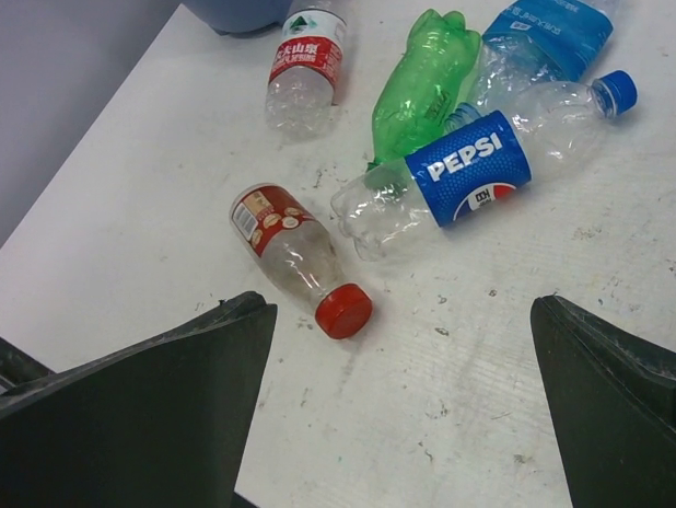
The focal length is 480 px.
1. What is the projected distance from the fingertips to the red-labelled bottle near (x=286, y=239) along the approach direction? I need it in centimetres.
15.1cm along the approach axis.
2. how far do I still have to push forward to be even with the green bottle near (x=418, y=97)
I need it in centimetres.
25.2cm ahead.
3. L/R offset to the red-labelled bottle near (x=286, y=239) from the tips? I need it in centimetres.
Roughly 9.0cm to the left.
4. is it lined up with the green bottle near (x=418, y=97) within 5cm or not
No
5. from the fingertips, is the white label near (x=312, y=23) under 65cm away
Yes
